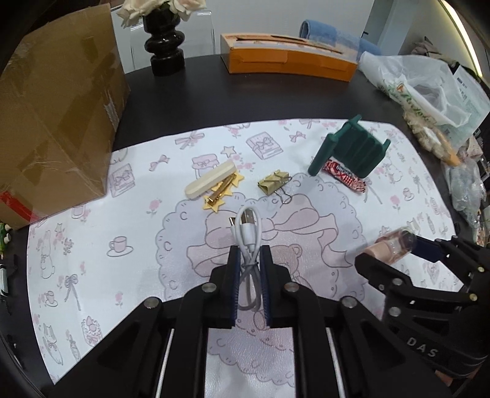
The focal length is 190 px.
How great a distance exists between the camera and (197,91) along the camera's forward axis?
28.9 cm

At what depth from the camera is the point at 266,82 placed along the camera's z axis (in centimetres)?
32.1

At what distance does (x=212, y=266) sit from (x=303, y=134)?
214 mm

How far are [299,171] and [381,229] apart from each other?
13.5 cm

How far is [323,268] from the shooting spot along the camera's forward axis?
17.3 centimetres

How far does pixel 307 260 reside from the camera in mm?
176

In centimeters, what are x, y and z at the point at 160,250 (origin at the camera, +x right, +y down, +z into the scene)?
(-8.8, 4.8, 16.7)

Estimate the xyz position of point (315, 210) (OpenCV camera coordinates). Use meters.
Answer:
(0.074, 0.009, 0.202)

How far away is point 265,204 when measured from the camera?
0.199 meters

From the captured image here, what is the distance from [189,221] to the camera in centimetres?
18.4

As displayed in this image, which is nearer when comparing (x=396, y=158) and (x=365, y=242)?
(x=365, y=242)

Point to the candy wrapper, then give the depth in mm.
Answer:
[344,179], 215 mm

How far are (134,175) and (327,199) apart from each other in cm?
23.7

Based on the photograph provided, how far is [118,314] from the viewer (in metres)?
0.130

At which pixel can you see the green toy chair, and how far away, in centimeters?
(352, 150), 20.9 centimeters

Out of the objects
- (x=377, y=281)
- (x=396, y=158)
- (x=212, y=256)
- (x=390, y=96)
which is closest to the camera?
(x=377, y=281)

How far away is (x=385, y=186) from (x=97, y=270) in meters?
0.394

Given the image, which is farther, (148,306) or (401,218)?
(401,218)

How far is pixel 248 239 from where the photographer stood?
12.3 centimetres

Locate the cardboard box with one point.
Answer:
(55, 116)
